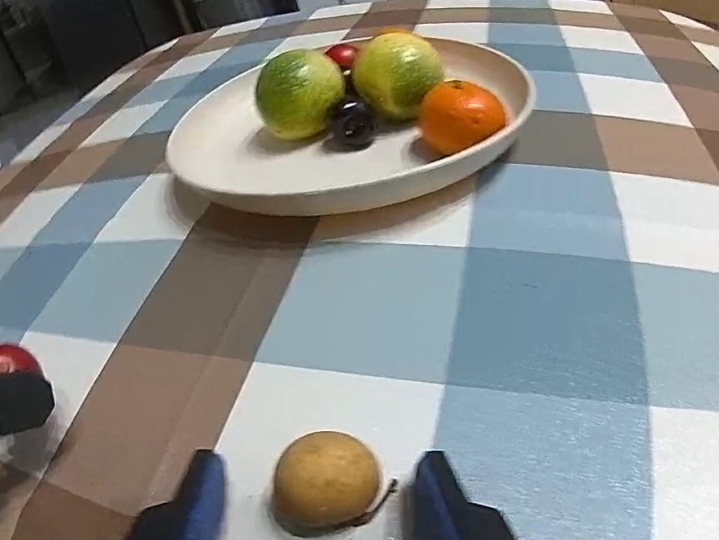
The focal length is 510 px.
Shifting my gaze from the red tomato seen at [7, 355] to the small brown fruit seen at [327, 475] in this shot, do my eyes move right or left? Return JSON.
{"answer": "right"}

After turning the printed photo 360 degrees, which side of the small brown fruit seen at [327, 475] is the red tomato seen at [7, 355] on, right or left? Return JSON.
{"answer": "left"}

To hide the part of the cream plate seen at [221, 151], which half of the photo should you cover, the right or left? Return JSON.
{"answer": "left"}

